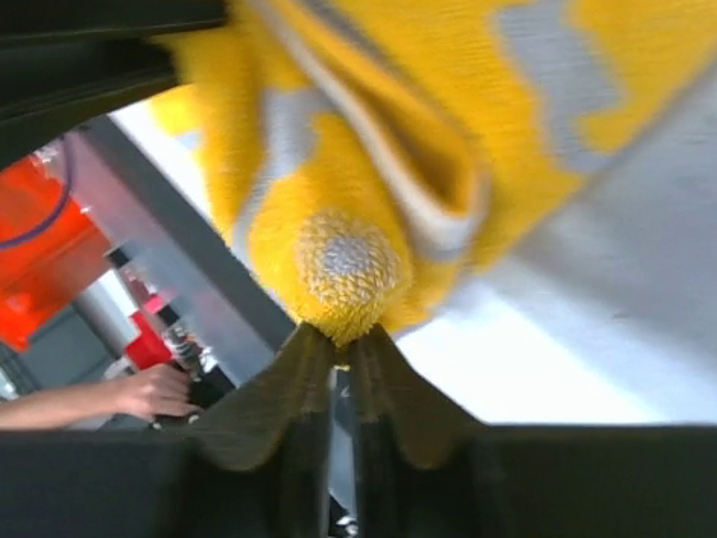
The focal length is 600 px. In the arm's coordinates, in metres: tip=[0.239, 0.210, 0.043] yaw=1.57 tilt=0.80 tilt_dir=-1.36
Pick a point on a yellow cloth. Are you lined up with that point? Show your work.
Yellow cloth: pixel (429, 64)
Where the gripper would land if it went straight down: (443, 223)
Gap right in the picture ≈ -0.010 m
Gap up in the picture ≈ 0.052 m
Picture right, in the arm's axes = (cos(yaw), sin(yaw)) = (cos(1.57), sin(1.57)) = (0.001, 1.000)
Picture up, in the arm's axes = (-sin(yaw), cos(yaw)) = (-1.000, 0.001)
Move = gap right × picture right + gap up × picture up = -0.010 × (0.001, 1.000) + 0.052 × (-1.000, 0.001) = (-0.052, -0.010) m
Target = tip + move = (0.239, 0.210) + (-0.052, -0.010) = (0.187, 0.200) m
Length of the move = √((-0.052)² + (-0.010)²) = 0.053 m
Lined up (within 0.02 m)? 0.053 ≥ 0.02, so no
